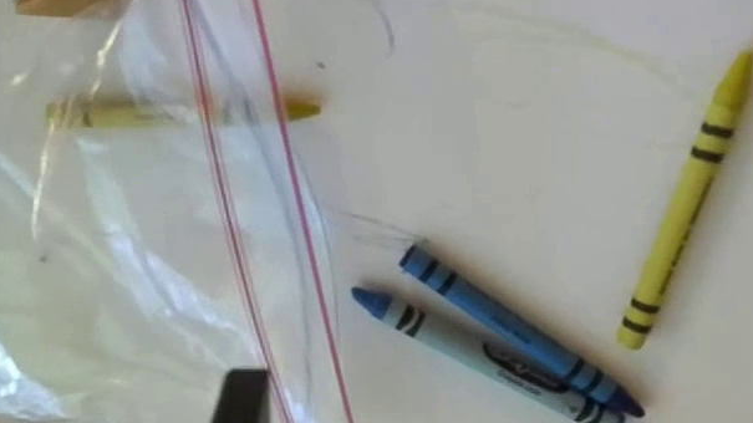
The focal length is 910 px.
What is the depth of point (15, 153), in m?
0.291
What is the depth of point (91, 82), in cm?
27.3
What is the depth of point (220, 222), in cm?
28.2
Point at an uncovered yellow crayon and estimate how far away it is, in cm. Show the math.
Pixel: (682, 210)
Edge pixels: (629, 348), (749, 50)
Apparent size = sqrt((749 - 629)^2 + (348 - 50)^2) = 321 px
Actual size: about 8.5 cm
Distance = focal length * actual size / apparent size = 910 * 8.5 / 321 = 24.1 cm
